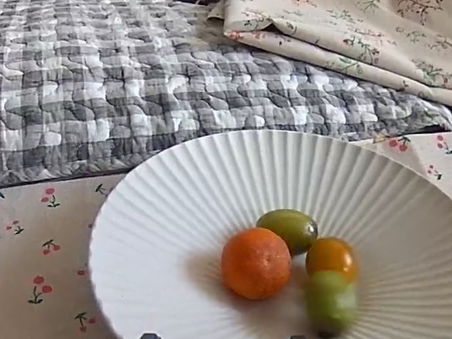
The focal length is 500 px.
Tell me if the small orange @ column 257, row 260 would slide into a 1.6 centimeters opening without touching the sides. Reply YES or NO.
NO
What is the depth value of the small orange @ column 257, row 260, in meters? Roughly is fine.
0.25 meters
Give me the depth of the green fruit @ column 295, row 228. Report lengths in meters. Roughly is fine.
0.27 meters
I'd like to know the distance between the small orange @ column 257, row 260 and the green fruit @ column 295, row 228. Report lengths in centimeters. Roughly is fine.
4 centimeters
